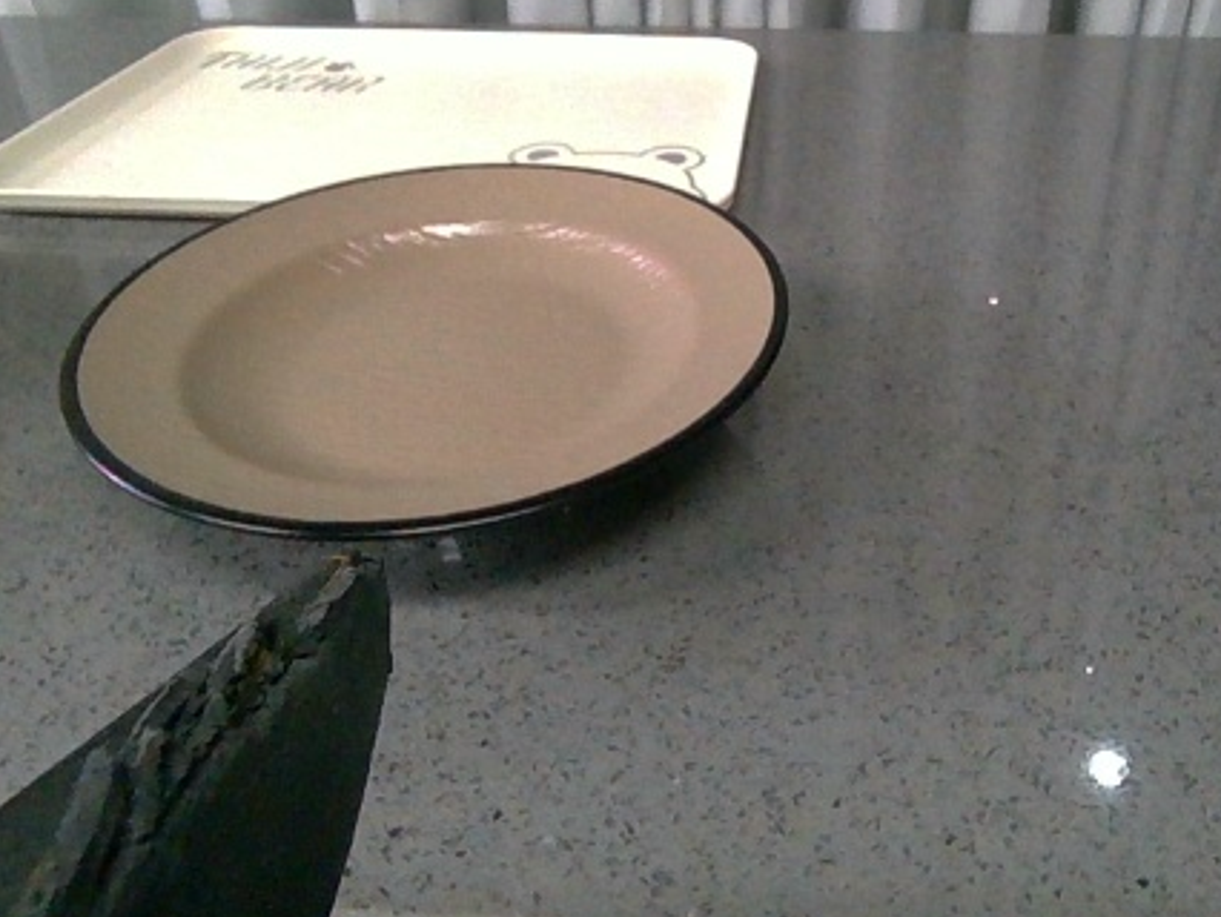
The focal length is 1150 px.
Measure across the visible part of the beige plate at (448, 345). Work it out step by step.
Physical size ≈ 21.5 cm
Opposite edges: (69, 421), (780, 279)
Size in the image = √((780 − 69)² + (421 − 279)²) = 725 px
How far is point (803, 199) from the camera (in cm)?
56.8
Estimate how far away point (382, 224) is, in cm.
44.3
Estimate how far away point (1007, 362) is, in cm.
43.2
